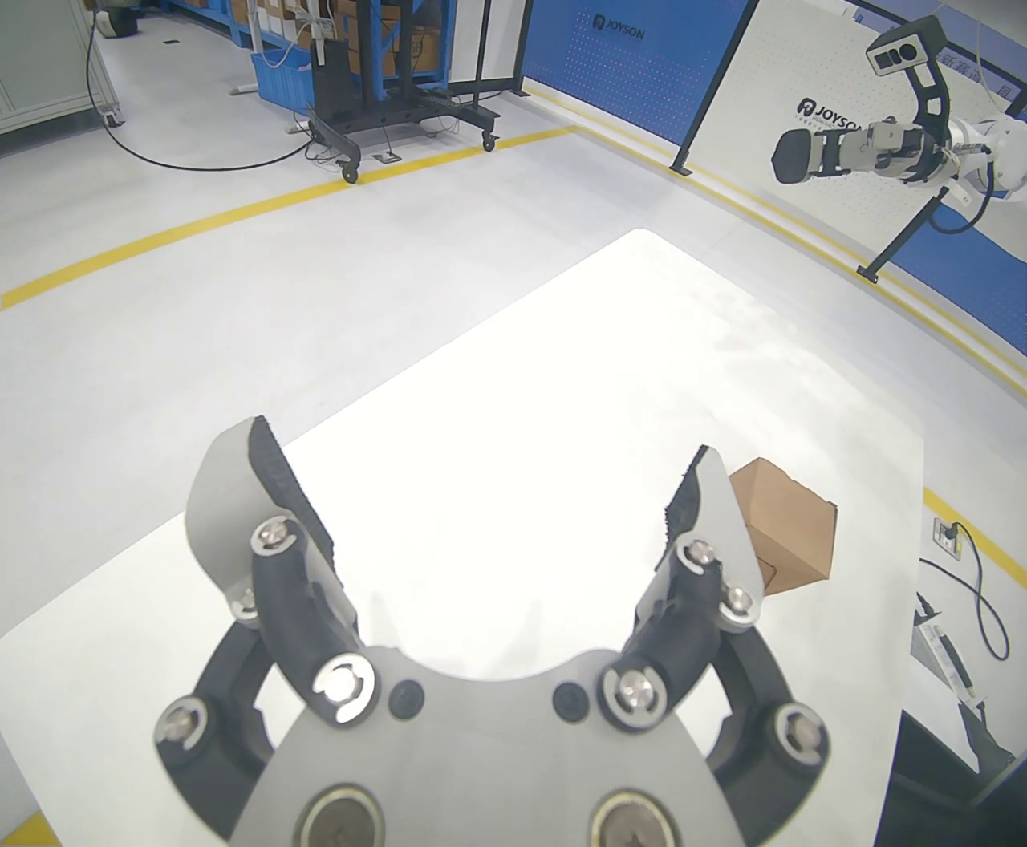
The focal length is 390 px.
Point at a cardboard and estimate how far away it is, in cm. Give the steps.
Position in the image: (789, 521)
Endpoints: (774, 465), (810, 582)
Apparent size = √((810 − 774)² + (582 − 465)²) = 122 px
Physical size ≈ 10.2 cm
Distance = focal length × physical size / apparent size = 390 × 10.2 / 122 = 32.6 cm
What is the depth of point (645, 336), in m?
0.545
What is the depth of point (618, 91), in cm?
264.4
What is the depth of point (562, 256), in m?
1.755
